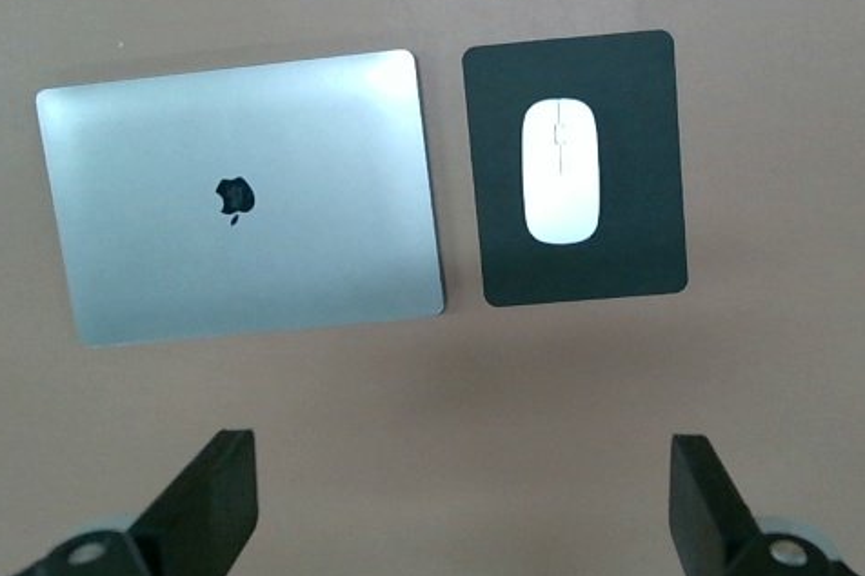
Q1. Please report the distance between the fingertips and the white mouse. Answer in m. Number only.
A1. 0.399

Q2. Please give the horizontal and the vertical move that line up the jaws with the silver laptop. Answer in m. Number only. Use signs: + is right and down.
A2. -0.201, -0.016

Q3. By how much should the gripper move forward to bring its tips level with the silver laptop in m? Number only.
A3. 0.394

